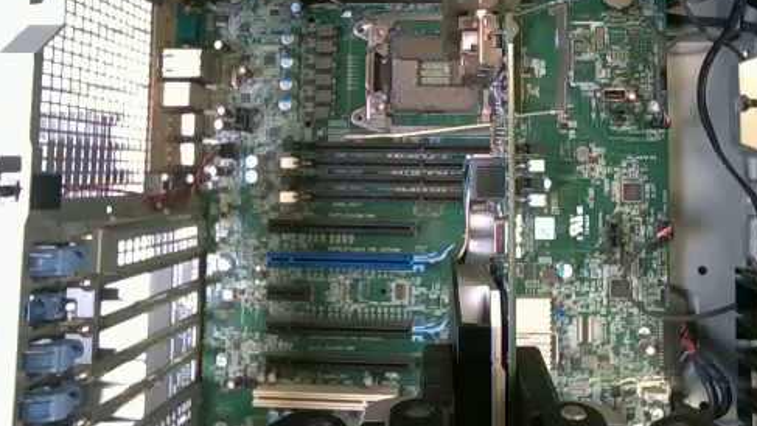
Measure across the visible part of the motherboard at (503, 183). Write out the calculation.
Actual size ≈ 28.7 cm
Edges: (202, 191), (668, 179)
Size in the image = √((668 - 202)² + (191 - 179)²) = 466 px
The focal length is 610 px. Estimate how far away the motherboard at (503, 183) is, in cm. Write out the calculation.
Distance from the camera = focal length · actual size / size in the image = 610 · 28.7 / 466 = 37.6 cm
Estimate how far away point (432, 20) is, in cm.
38.2
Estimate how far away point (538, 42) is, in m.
0.374
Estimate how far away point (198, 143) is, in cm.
37.8
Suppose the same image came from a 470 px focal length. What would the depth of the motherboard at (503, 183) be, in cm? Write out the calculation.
Distance from the camera = focal length · actual size / size in the image = 470 · 28.7 / 466 = 28.9 cm
